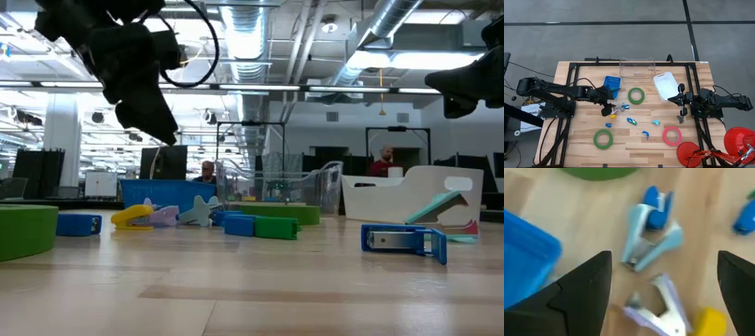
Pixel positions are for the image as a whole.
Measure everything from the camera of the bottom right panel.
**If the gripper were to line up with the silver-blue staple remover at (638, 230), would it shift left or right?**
Left

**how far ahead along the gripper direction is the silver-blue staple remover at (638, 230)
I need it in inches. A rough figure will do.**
4 inches

